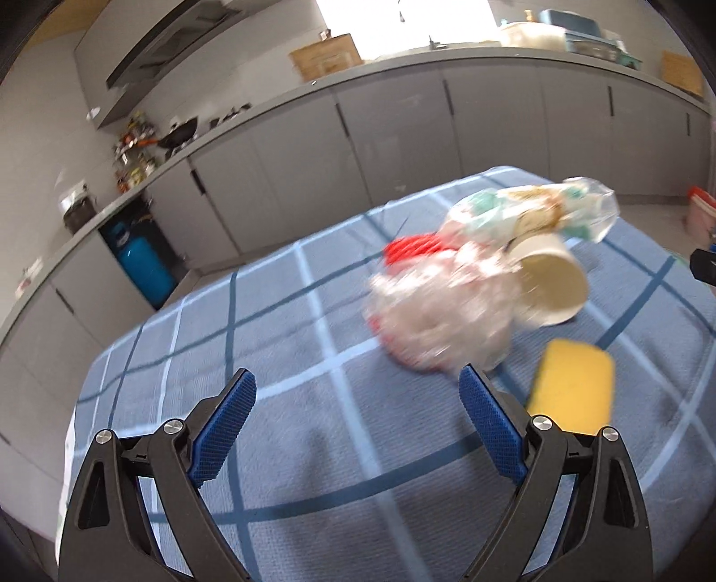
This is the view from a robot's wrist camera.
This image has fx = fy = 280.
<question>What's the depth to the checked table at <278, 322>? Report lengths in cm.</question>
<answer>Its depth is about 27.5 centimetres.</answer>
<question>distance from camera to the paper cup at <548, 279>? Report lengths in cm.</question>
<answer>It's 15.7 centimetres away.</answer>
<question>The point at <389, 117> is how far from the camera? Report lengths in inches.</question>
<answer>It's 36.1 inches away.</answer>
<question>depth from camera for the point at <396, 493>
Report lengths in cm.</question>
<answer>Estimated at 12.8 centimetres.</answer>
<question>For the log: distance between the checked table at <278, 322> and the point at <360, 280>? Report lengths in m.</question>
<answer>Best guess: 0.095 metres.</answer>
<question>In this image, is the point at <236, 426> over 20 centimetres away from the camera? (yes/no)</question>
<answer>no</answer>
